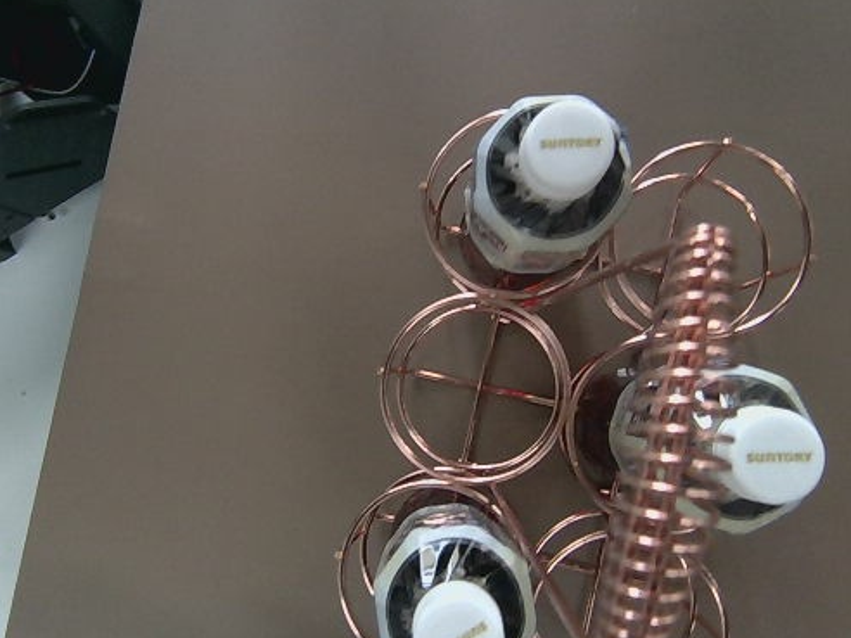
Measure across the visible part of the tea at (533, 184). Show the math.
Physical span ~ 5.9 cm
Edge pixels: (469, 184), (628, 184)
Span in pixels = 628 - 469 = 159 px
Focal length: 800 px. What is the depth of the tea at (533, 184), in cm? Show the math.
Depth = focal length * physical span / span in pixels = 800 * 5.9 / 159 = 29.7 cm
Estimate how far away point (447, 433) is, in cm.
48.4
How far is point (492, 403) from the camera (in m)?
0.481
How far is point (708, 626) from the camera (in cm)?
45.2
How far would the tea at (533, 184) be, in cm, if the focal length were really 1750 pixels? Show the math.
Depth = focal length * physical span / span in pixels = 1750 * 5.9 / 159 = 64.9 cm
